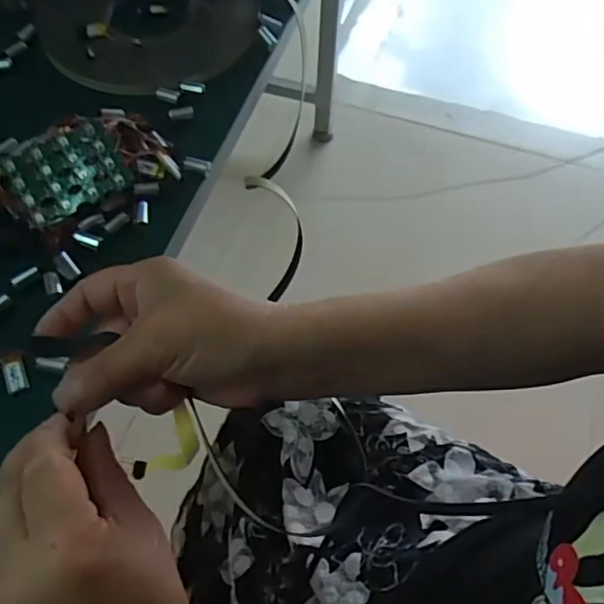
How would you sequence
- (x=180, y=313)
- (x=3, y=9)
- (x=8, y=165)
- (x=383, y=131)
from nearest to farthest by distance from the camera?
1. (x=180, y=313)
2. (x=8, y=165)
3. (x=3, y=9)
4. (x=383, y=131)

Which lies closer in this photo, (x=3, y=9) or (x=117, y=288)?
(x=117, y=288)

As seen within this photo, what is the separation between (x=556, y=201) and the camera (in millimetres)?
1562

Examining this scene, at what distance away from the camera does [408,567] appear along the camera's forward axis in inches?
15.84

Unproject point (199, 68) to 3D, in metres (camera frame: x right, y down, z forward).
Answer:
(-0.085, -0.192, 0.514)

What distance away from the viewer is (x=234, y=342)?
269mm

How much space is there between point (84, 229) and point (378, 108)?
1.190 m

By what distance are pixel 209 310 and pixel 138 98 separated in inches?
11.76

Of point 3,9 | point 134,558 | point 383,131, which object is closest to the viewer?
point 134,558

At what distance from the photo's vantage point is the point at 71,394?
26.9 cm

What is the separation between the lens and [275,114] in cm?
136.8

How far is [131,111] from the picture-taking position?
48.0 cm

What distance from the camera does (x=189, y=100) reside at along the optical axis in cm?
50.0

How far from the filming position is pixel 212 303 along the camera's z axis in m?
0.275

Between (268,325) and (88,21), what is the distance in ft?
1.324

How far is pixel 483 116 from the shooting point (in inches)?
57.35

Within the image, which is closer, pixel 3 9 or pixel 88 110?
pixel 88 110

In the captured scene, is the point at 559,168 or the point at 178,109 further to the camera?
the point at 559,168

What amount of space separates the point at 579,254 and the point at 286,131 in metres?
1.131

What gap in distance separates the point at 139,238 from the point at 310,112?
106.6 centimetres

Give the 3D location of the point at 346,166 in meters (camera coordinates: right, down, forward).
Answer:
(0.109, -0.331, 1.534)

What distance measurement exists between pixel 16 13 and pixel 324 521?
1.728 feet

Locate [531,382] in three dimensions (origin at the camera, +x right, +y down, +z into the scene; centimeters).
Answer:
(12.4, 4.4, 34.0)
